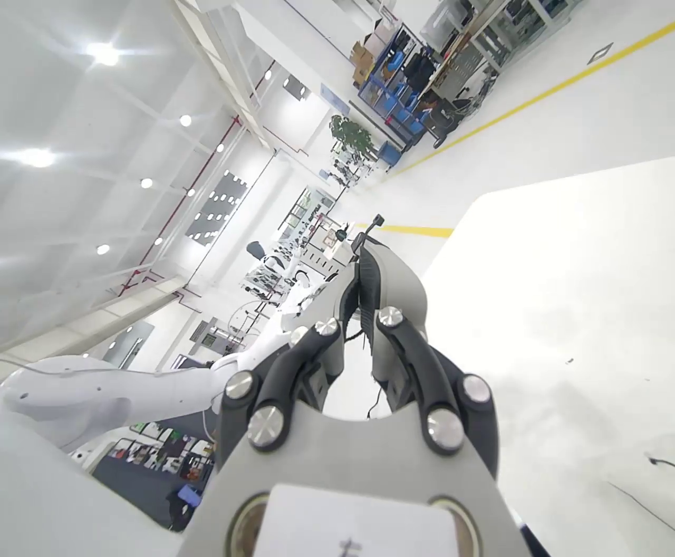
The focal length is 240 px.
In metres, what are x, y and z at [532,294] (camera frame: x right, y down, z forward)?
(0.340, 0.065, 0.457)

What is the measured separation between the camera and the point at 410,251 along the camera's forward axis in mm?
2610

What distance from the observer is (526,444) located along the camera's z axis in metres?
0.339

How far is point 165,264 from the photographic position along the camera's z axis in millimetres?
6462

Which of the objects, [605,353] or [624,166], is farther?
[624,166]

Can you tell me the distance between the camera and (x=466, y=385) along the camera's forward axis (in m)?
0.071

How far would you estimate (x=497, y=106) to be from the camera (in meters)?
2.777

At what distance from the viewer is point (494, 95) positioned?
9.883ft

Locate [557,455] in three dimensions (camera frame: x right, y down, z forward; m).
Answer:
(0.261, 0.255, 0.306)

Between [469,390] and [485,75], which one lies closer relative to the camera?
[469,390]

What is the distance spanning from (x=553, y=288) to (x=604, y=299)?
0.246 feet

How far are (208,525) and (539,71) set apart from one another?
3.586 m

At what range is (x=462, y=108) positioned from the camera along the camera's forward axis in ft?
11.305

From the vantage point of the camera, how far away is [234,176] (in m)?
6.676

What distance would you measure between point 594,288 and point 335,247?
105.34 inches

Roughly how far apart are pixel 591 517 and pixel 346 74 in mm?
5643

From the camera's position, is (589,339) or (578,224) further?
(578,224)

